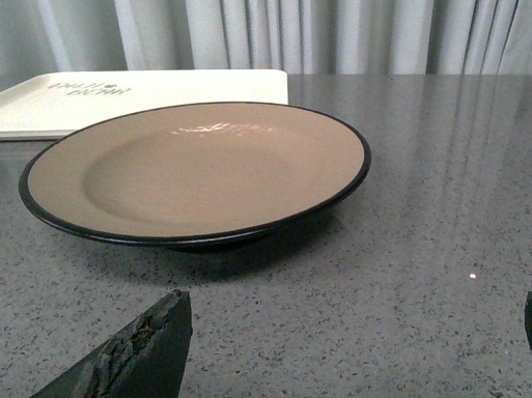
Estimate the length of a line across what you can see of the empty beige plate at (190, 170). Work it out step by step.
Real size ≈ 21.0 cm
Edge pixels: (18, 185), (369, 168)
Apparent size = sqrt((369 - 18)^2 + (185 - 168)^2) = 351 px
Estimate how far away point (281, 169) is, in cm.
32.5
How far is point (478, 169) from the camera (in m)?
0.38
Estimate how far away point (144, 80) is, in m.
0.64
